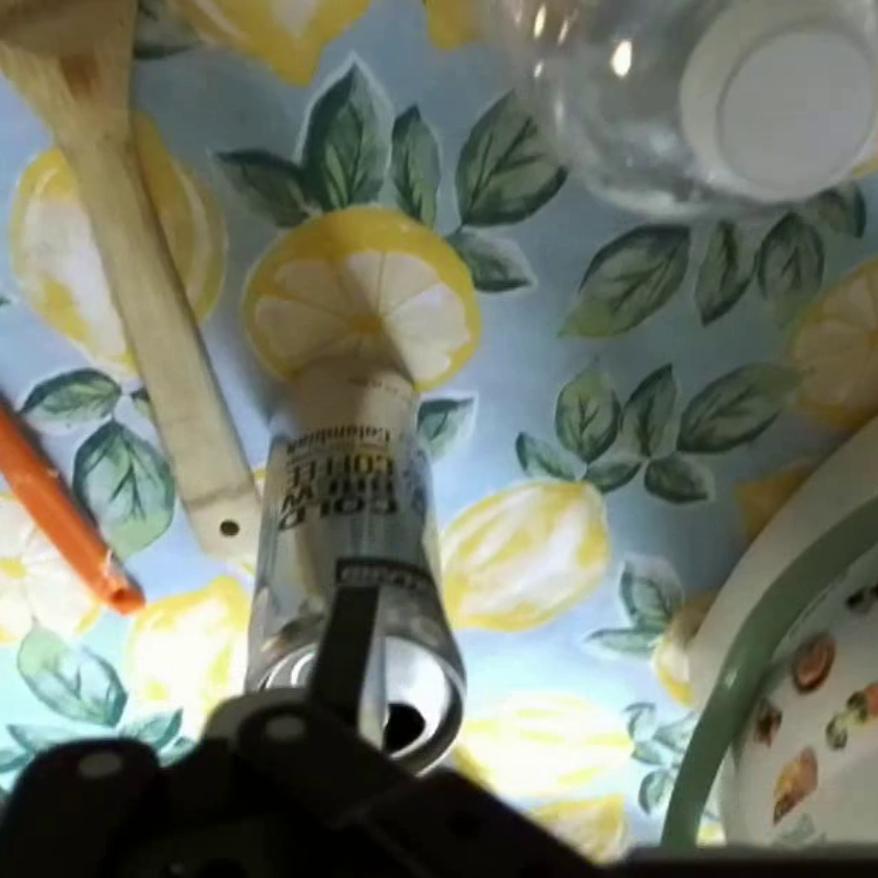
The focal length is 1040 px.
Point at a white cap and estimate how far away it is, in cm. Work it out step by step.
Pixel: (785, 71)
Endpoints: (692, 53), (867, 141)
Apparent size = √((867 - 692)² + (141 - 53)²) = 196 px
Real size ≈ 2.9 cm
Distance from the camera = focal length · real size / apparent size = 1040 · 2.9 / 196 = 15.4 cm
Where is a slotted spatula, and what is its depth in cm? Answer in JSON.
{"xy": [48, 21], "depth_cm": 29.7}
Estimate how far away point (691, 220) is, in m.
0.36
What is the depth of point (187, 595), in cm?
42.4
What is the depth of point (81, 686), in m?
0.45
